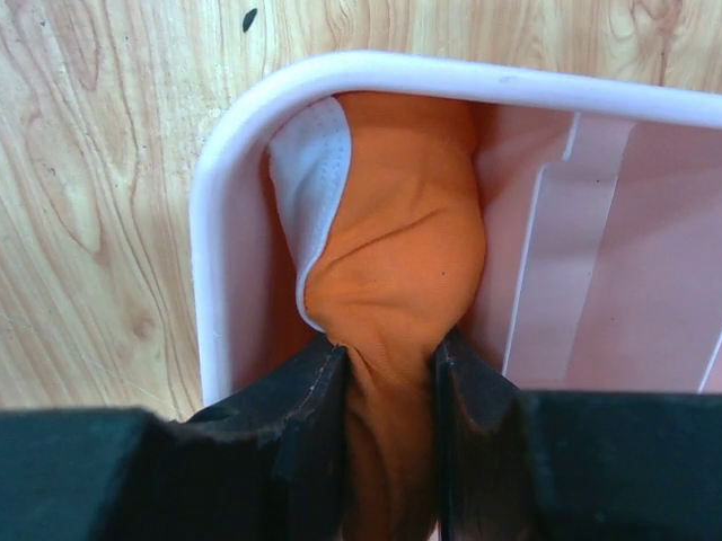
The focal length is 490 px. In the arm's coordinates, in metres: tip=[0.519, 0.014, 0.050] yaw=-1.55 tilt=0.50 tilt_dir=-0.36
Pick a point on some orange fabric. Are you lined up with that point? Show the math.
Orange fabric: at (395, 273)
Spot straight below the gripper: (382, 280)
Offset right in the image ≈ -0.002 m
Offset up in the image ≈ 0.028 m
Image right, in the arm's axes = (cos(yaw), sin(yaw)) = (cos(-1.55), sin(-1.55)) = (0.021, -1.000)
Image up, in the arm's axes = (-sin(yaw), cos(yaw)) = (1.000, 0.021)
Move = offset right · image right + offset up · image up = -0.002 · (0.021, -1.000) + 0.028 · (1.000, 0.021) = (0.028, 0.003) m
Goal = tip + move = (0.519, 0.014) + (0.028, 0.003) = (0.547, 0.017) m
Length of the move = √(0.028² + 0.003²) = 0.028 m
Lined up (within 0.02 m)? 0.028 ≥ 0.02, so no
